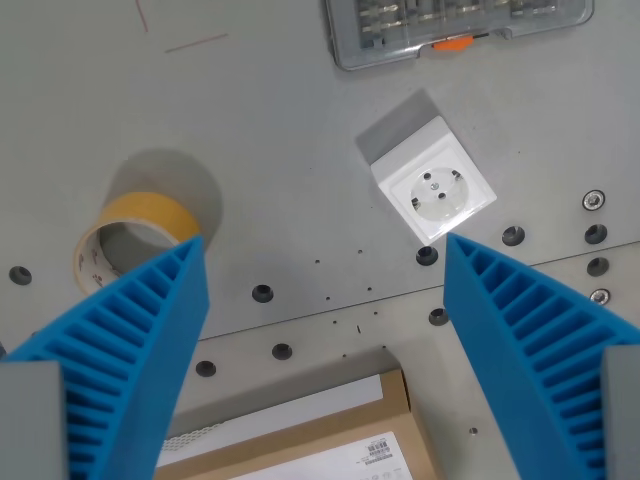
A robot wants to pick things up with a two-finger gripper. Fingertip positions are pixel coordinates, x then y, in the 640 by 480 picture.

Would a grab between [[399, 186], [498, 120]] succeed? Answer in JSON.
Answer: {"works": false, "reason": "finger_hits_object"}

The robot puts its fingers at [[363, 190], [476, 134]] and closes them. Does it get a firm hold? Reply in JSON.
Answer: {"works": true}

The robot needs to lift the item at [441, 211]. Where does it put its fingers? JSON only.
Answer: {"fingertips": [[385, 212], [480, 146]]}

